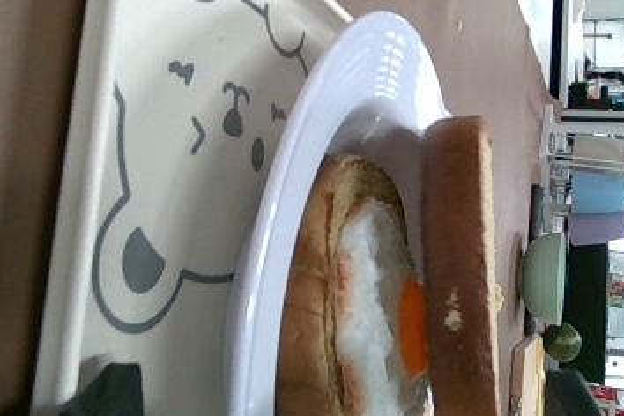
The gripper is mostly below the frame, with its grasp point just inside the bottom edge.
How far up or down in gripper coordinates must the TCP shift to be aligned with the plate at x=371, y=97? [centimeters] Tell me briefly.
Go 7.3 centimeters up.
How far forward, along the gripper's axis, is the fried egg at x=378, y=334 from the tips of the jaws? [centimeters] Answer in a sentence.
To be level with the fried egg at x=378, y=334, the gripper must still advance 4.1 centimeters.
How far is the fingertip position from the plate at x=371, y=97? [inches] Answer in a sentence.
The straight-line distance between the gripper tips and the plate at x=371, y=97 is 4.0 inches.
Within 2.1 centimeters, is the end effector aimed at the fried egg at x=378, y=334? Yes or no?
yes
